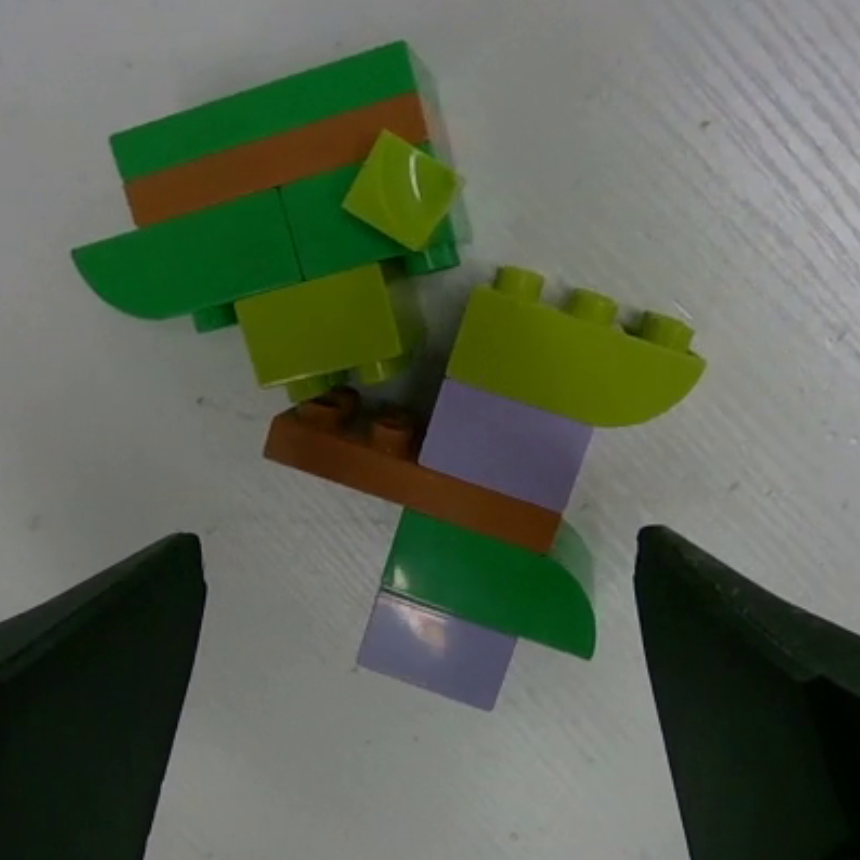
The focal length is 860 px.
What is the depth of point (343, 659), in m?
0.225
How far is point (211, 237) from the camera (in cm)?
17.6
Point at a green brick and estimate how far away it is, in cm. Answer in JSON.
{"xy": [206, 258], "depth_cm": 17.7}
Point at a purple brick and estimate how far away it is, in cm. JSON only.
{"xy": [451, 657], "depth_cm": 18.7}
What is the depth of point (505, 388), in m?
0.173
